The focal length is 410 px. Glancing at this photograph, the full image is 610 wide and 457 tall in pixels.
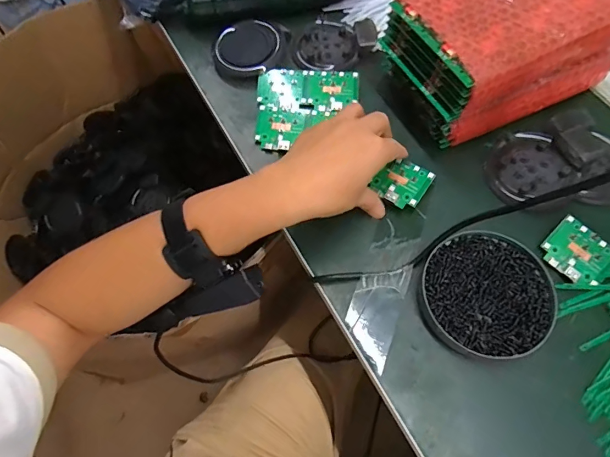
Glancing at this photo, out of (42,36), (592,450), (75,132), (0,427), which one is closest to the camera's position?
(0,427)

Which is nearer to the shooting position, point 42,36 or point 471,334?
point 471,334

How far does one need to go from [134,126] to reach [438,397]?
82.9 centimetres

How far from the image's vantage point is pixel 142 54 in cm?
83.9

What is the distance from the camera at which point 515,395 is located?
358 mm

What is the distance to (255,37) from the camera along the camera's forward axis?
50.4 cm

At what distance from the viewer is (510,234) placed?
0.41 metres

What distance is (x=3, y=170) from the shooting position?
79.4cm

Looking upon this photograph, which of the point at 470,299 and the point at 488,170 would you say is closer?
the point at 470,299

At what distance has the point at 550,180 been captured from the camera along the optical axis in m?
0.42

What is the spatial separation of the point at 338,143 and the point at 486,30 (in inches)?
7.01

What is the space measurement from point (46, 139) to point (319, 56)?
65.1 centimetres

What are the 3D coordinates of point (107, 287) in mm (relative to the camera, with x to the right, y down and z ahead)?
(-165, 49, 344)

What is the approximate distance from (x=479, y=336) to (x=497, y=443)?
8.5 cm

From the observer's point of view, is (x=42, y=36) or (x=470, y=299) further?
(x=42, y=36)

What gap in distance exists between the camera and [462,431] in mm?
348

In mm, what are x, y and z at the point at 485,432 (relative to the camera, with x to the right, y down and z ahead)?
(149, 168, 348)

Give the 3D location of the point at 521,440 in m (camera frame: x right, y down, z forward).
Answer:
(0.177, 0.174, 0.346)

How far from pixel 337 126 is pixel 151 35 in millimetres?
640

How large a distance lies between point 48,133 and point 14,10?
0.26 m

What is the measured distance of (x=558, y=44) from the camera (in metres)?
0.37

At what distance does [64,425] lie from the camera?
2.958ft

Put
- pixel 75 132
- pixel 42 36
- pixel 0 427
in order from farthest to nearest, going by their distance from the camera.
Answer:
pixel 75 132, pixel 42 36, pixel 0 427
